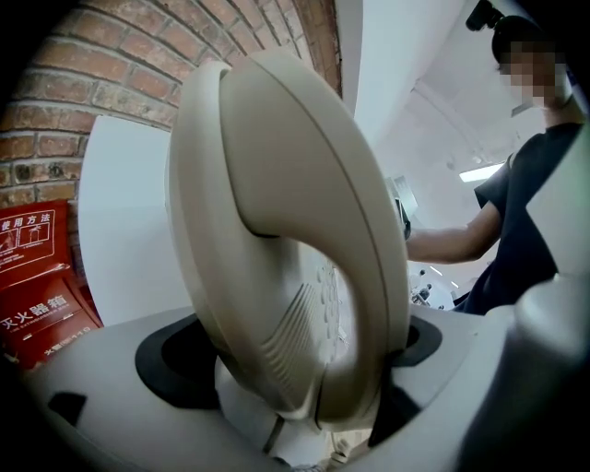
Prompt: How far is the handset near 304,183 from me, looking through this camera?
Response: 50 mm

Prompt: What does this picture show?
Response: A close-up of a telephone at the gripper, with a brick wall behind it and a person standing off to the right.

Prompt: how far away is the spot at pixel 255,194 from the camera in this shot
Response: 54 mm

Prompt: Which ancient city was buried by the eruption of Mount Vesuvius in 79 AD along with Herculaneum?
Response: Pompeii

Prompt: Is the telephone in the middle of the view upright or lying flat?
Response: Upright

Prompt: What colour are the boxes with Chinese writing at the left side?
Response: Red

